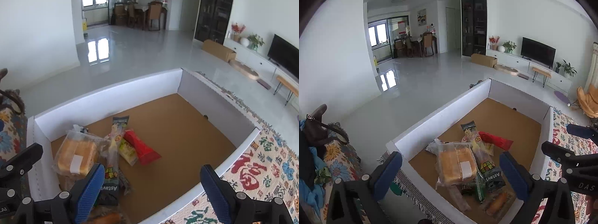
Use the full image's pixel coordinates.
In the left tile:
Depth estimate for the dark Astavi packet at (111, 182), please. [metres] Approximately 0.240 m.
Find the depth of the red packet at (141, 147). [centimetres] It's roughly 29.1 cm from the lens.
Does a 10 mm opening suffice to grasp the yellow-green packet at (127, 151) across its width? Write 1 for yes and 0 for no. 0
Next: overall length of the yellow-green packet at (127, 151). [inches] 2.1 in, roughly.
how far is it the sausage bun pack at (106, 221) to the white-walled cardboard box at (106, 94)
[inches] 11.2 in or so.
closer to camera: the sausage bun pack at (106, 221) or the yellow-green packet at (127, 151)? Looks like the sausage bun pack.
